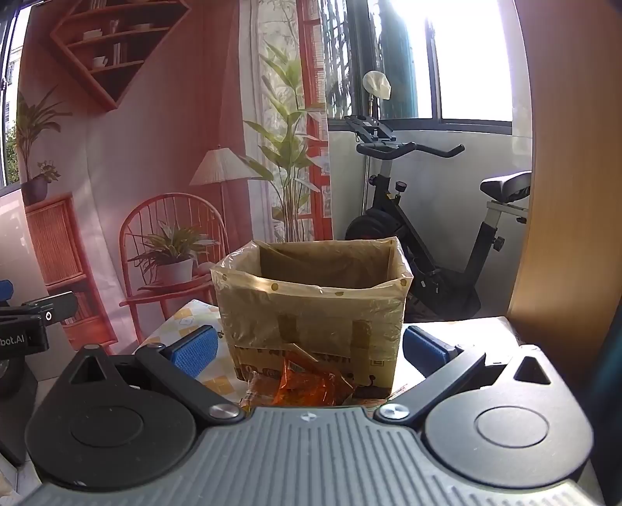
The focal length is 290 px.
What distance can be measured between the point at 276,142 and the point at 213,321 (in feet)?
2.327

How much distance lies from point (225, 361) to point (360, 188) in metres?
1.419

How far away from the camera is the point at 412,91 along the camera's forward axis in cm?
145.2

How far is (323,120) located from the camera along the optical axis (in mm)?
1135

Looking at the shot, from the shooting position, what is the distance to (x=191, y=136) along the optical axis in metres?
0.874

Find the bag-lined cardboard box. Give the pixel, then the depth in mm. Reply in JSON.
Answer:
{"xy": [311, 304], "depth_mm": 396}

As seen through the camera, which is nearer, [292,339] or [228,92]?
[292,339]

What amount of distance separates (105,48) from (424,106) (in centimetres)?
158.0

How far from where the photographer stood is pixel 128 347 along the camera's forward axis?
932 millimetres

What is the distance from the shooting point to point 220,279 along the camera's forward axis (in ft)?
1.424

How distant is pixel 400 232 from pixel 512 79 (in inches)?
35.47

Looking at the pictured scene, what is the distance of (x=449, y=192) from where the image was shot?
1.281 meters

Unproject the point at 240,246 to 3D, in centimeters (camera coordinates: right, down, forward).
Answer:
(-26.5, -4.0, 110.5)

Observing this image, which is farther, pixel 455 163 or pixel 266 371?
pixel 455 163

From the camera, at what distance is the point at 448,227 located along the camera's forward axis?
1342 millimetres

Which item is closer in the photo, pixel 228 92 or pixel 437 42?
pixel 228 92

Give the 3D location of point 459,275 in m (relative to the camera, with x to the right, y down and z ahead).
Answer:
(0.606, 0.074, 1.053)

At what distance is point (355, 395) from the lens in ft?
1.481
